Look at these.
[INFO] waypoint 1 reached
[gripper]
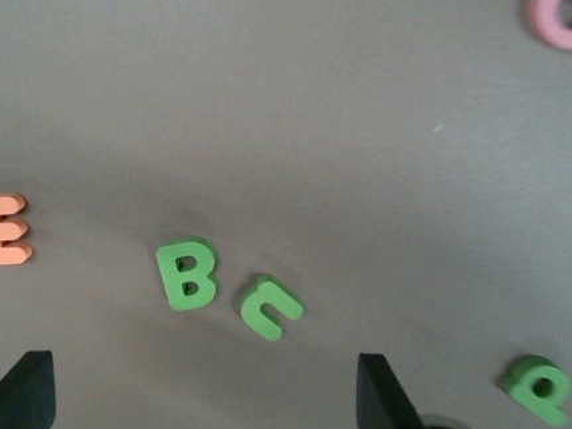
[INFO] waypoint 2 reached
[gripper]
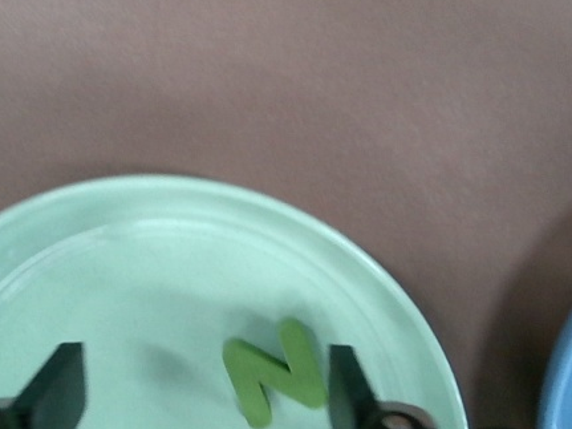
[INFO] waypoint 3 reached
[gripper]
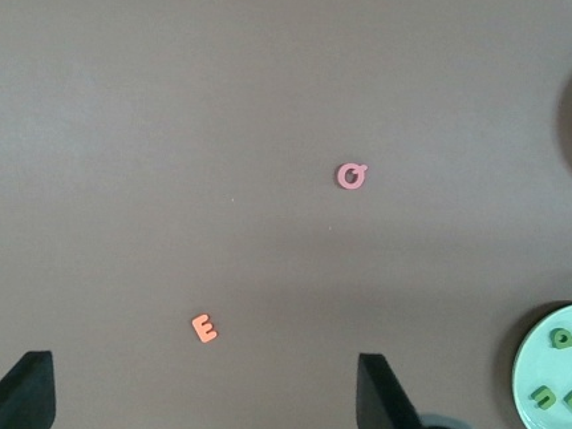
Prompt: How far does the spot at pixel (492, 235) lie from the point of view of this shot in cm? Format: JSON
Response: {"estimate_cm": 69.0}

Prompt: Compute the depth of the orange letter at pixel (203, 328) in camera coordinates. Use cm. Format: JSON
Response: {"estimate_cm": 63.5}

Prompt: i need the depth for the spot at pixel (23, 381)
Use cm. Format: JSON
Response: {"estimate_cm": 12.6}

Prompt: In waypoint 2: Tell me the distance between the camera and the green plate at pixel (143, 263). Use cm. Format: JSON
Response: {"estimate_cm": 17.4}

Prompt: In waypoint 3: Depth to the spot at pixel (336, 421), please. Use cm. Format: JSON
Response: {"estimate_cm": 67.5}

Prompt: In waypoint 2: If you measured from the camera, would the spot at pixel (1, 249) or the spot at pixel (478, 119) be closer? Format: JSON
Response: {"estimate": "spot at pixel (1, 249)"}

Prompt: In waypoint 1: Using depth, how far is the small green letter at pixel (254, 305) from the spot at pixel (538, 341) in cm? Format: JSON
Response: {"estimate_cm": 13.9}

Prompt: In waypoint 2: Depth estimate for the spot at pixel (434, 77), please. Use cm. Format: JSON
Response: {"estimate_cm": 17.7}

